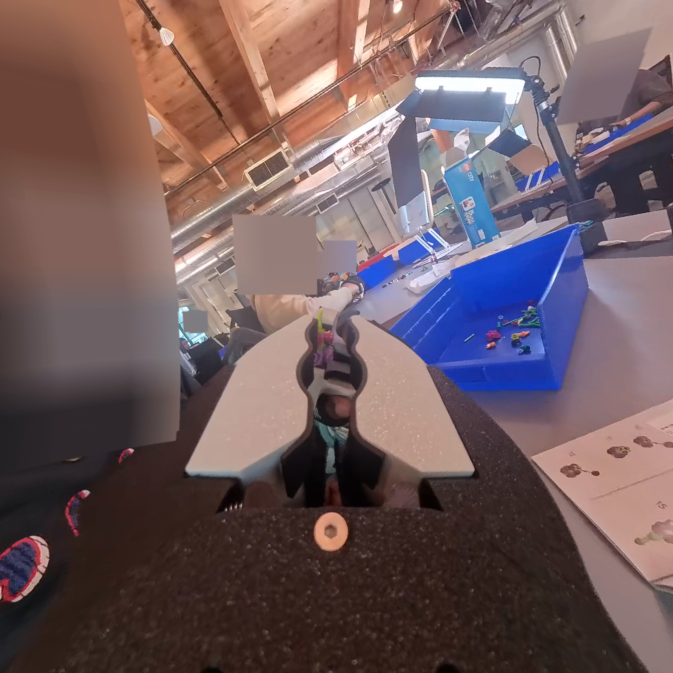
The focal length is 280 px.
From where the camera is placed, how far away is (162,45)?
8.541 feet

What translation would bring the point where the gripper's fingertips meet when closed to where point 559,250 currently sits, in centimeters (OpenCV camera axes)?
(36.0, -12.9, 30.8)

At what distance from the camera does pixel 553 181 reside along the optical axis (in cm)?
206.8

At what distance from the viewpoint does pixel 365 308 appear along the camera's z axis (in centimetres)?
109.5

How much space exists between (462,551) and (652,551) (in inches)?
8.30

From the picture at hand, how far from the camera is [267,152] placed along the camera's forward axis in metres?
4.492

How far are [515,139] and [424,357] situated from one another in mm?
2741

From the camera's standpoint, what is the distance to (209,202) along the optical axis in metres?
4.496

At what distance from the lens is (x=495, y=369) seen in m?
0.316

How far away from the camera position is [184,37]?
2.630 m

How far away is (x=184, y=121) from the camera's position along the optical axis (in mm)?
3504

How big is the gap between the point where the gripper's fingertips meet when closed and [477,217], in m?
0.829

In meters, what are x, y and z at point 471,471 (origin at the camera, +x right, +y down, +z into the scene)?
(0.031, 0.031, 0.064)

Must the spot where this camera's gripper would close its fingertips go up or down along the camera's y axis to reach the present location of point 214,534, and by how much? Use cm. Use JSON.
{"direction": "down", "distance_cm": 4.3}

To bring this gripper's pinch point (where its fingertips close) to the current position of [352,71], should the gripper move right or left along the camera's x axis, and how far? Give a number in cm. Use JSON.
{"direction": "right", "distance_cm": 20.1}

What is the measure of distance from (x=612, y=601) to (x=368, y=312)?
2.936 ft

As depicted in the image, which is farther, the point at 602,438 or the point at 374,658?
the point at 602,438

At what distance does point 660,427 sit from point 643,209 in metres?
2.619

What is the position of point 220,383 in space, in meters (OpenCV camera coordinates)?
(-0.036, 0.014, 0.087)

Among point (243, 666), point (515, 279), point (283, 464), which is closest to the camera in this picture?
point (243, 666)

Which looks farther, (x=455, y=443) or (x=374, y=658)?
(x=455, y=443)

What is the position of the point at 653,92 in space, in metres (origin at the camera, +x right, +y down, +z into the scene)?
(2.338, -1.805, 2.085)

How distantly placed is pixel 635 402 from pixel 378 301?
2.850ft

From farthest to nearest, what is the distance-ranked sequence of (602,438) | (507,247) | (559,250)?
1. (507,247)
2. (559,250)
3. (602,438)

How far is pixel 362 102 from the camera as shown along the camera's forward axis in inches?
183.18

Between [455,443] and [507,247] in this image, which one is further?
[507,247]

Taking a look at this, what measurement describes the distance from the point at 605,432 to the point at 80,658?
12.76 inches
